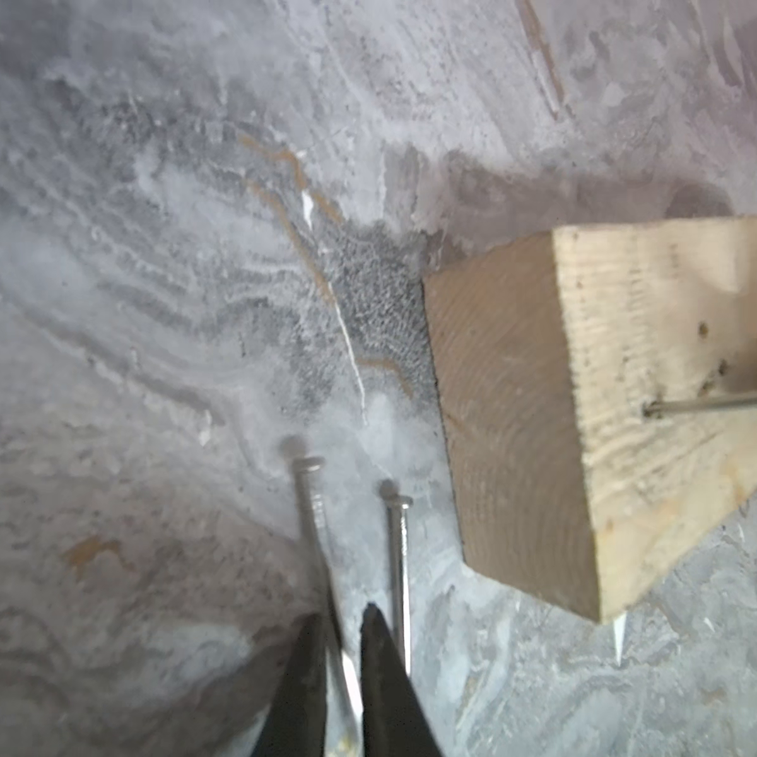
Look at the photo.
- To get my fingers lined up with the thin steel loose nail at (x=315, y=506), which way and how far do I move sideways in cm? Reply in plain English.
- Best guess: 0.7 cm to the left.
- How far the fingers are from the pale rectangular wooden block at (x=522, y=426) in cm? Reply in plain English.
- 5.8 cm, roughly.
- In the approach direction, what's the distance between the fingertips and the thin steel loose nail at (x=315, y=506) in cm? Reply in plain English.
- 1.4 cm.
- Looking through the gripper camera, what's the vertical distance between the gripper's aim line and the thin steel loose nail at (x=315, y=506) in cm? Reply in plain English.
- You need 2.0 cm up.
